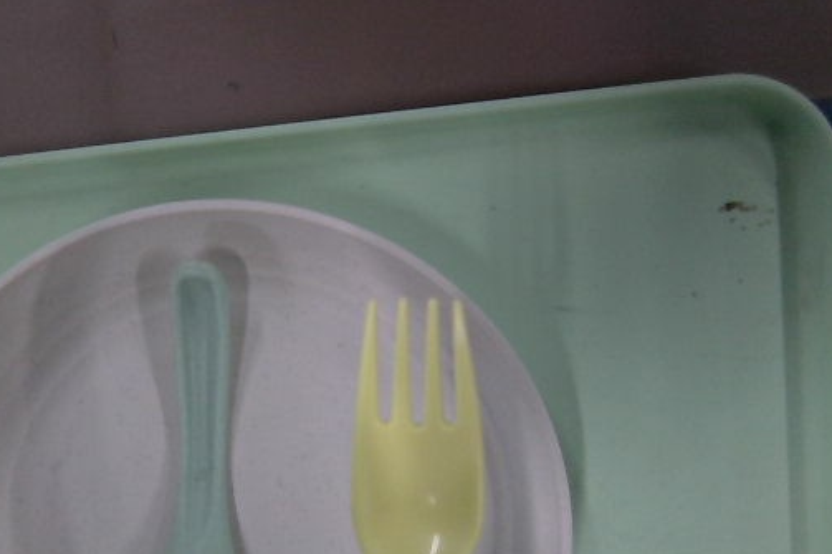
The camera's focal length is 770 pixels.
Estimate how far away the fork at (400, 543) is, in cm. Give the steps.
Actual span ≈ 2.4 cm
Edge pixels: (359, 543), (477, 543)
Span in the image = 477 - 359 = 118 px
Depth = focal length * actual span / span in the image = 770 * 2.4 / 118 = 15.7 cm
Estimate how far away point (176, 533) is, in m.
0.24
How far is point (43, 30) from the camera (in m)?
0.23
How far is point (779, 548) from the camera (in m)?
0.25
